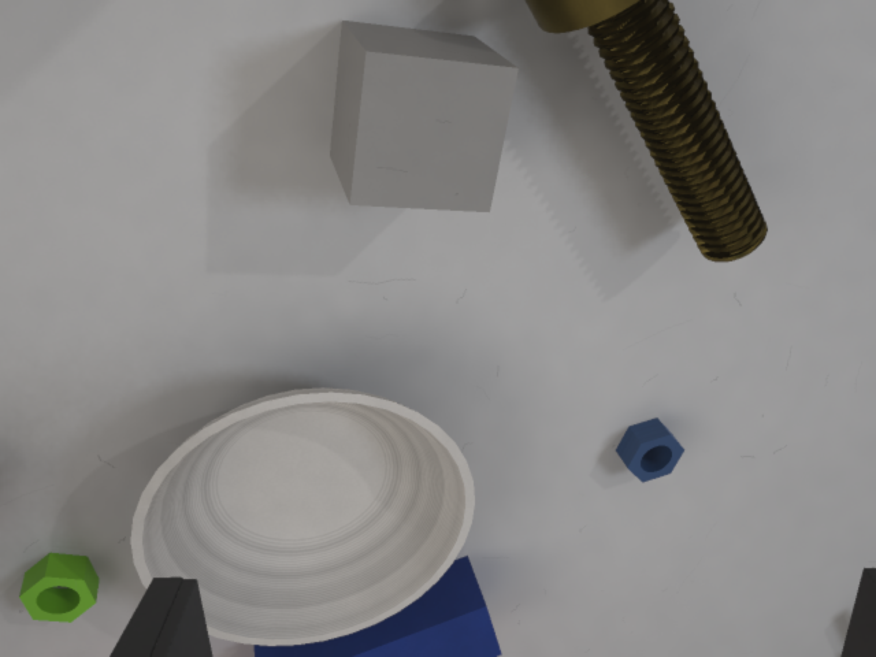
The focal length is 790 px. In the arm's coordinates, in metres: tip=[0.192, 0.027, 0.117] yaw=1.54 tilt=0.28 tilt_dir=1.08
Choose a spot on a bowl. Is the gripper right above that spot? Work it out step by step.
Bowl: at (305, 515)
Where the gripper would land: (374, 257)
Offset right in the picture ≈ -0.030 m
Offset up in the picture ≈ -0.088 m
Picture right, in the arm's axes = (cos(yaw), sin(yaw)) = (cos(1.54), sin(1.54)) = (0.031, 1.000)
Picture up, in the arm's axes = (-sin(yaw), cos(yaw)) = (-1.000, 0.031)
Move = offset right × picture right + offset up × picture up = -0.030 × (0.031, 1.000) + (-0.088) × (-1.000, 0.031) = (0.087, -0.033) m
New position = tip + move = (0.192, 0.027) + (0.087, -0.033) = (0.279, -0.006) m
Distance to move = √(0.087² + (-0.033)²) = 0.093 m
Lined up (within 0.02 m)? 0.093 ≥ 0.02, so no
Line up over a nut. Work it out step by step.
Nut: at (653, 459)
Where the gripper would land: (374, 257)
Offset right in the picture ≈ 0.096 m
Offset up in the picture ≈ -0.095 m
Picture right, in the arm's axes = (cos(yaw), sin(yaw)) = (cos(1.54), sin(1.54)) = (0.031, 1.000)
Picture up, in the arm's axes = (-sin(yaw), cos(yaw)) = (-1.000, 0.031)
Move = offset right × picture right + offset up × picture up = 0.096 × (0.031, 1.000) + (-0.095) × (-1.000, 0.031) = (0.098, 0.093) m
New position = tip + move = (0.192, 0.027) + (0.098, 0.093) = (0.290, 0.120) m
Distance to move = √(0.098² + 0.093²) = 0.135 m
Lined up before moving (within 0.02 m)? 0.135 ≥ 0.02, so no
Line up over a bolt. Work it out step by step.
Bolt: at (670, 115)
Where the gripper would land: (374, 257)
Offset right in the picture ≈ 0.072 m
Offset up in the picture ≈ 0.041 m
Picture right, in the arm's axes = (cos(yaw), sin(yaw)) = (cos(1.54), sin(1.54)) = (0.031, 1.000)
Picture up, in the arm's axes = (-sin(yaw), cos(yaw)) = (-1.000, 0.031)
Move = offset right × picture right + offset up × picture up = 0.072 × (0.031, 1.000) + 0.041 × (-1.000, 0.031) = (-0.039, 0.073) m
New position = tip + move = (0.192, 0.027) + (-0.039, 0.073) = (0.153, 0.100) m
Distance to move = √((-0.039)² + 0.073²) = 0.083 m
Lined up before moving (within 0.02 m)? 0.083 ≥ 0.02, so no
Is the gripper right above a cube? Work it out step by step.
Cube: at (419, 118)
Where the gripper would land: (374, 257)
Offset right in the picture ≈ 0.007 m
Offset up in the picture ≈ 0.049 m
Picture right, in the arm's axes = (cos(yaw), sin(yaw)) = (cos(1.54), sin(1.54)) = (0.031, 1.000)
Picture up, in the arm's axes = (-sin(yaw), cos(yaw)) = (-1.000, 0.031)
Move = offset right × picture right + offset up × picture up = 0.007 × (0.031, 1.000) + 0.049 × (-1.000, 0.031) = (-0.049, 0.009) m
New position = tip + move = (0.192, 0.027) + (-0.049, 0.009) = (0.143, 0.036) m
Distance to move = √((-0.049)² + 0.009²) = 0.050 m
Lined up (within 0.02 m)? 0.050 ≥ 0.02, so no
